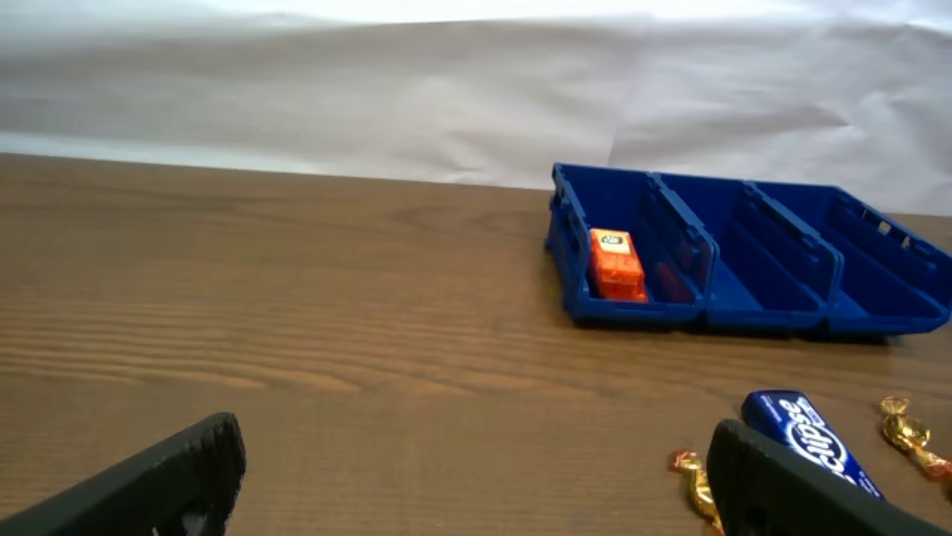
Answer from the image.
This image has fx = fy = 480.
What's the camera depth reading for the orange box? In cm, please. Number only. 39.2
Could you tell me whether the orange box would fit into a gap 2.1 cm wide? no
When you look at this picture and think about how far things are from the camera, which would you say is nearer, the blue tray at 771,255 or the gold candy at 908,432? gold candy
